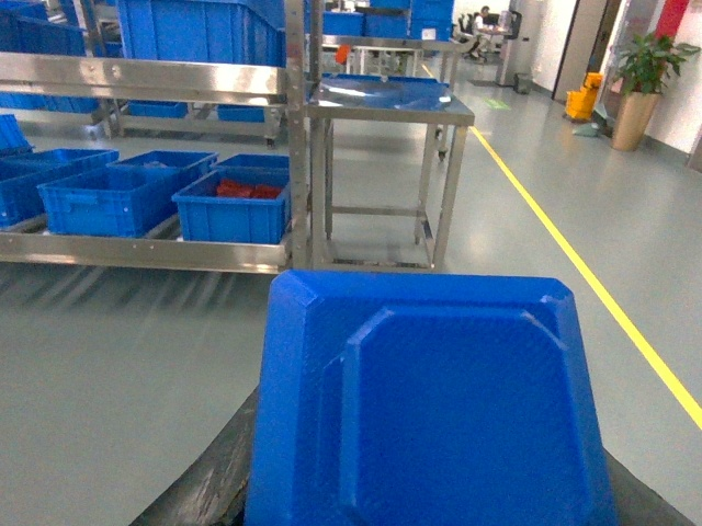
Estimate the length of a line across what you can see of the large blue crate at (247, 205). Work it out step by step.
True size ≈ 36.8 cm
Edges: (175, 202), (289, 207)
Size in pixels = √((289 − 175)² + (207 − 202)²) = 114 px
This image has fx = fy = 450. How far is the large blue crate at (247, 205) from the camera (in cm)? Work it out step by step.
Depth = focal length × true size / size in pixels = 450 × 36.8 / 114 = 145.3 cm
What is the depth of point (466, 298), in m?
0.066
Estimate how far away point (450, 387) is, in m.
0.063
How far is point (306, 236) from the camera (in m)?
1.597
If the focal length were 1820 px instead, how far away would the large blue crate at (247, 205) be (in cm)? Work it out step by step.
Depth = focal length × true size / size in pixels = 1820 × 36.8 / 114 = 587.5 cm
